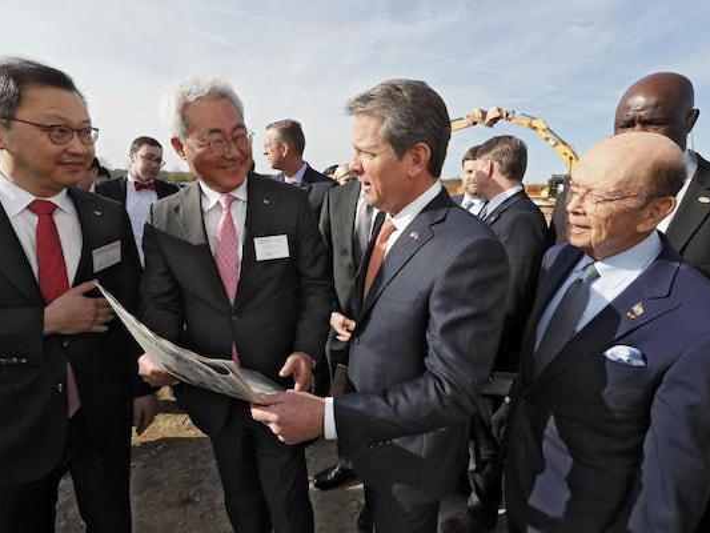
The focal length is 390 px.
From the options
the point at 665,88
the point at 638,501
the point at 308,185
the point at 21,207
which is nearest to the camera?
the point at 638,501

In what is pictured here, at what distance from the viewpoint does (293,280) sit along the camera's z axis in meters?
2.11

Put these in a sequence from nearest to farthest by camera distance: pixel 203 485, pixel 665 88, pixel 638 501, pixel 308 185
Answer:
pixel 638 501 → pixel 665 88 → pixel 203 485 → pixel 308 185

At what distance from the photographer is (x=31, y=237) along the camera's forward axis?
5.85 ft

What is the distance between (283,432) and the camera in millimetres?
1332

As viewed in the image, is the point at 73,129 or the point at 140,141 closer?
the point at 73,129

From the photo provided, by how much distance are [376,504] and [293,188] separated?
5.34 ft

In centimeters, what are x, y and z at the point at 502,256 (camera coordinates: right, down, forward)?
(52, -4, 138)

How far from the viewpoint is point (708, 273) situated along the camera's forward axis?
79.6 inches

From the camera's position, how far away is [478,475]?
287 cm

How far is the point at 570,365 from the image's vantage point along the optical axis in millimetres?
1451

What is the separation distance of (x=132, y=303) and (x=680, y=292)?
8.24ft

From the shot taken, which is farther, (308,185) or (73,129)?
(308,185)

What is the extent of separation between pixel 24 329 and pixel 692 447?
252 cm

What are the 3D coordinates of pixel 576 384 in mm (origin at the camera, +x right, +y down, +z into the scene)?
(819, 437, 1443)

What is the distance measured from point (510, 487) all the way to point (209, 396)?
59.4 inches

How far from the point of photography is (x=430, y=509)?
5.49 ft

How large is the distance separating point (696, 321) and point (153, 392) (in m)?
2.61

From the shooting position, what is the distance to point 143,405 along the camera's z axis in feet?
7.43

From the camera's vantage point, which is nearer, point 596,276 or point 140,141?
point 596,276

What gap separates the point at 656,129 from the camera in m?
2.25

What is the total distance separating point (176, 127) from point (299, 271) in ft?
3.01

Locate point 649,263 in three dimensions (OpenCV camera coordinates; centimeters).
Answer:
(112, -1, 148)
